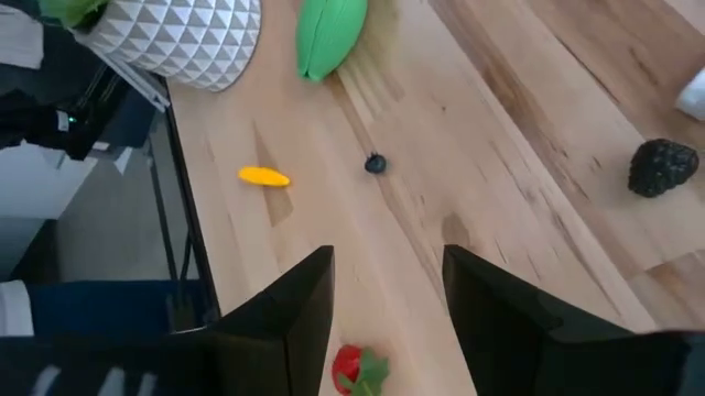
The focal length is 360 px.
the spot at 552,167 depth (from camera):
0.6 feet
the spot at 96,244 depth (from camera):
8.8 feet
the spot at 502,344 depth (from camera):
0.2 feet
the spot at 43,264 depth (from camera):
10.8 feet
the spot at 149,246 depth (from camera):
7.3 feet
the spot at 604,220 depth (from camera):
0.6 feet
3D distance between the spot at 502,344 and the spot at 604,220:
0.5 feet
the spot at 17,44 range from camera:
4.2 feet
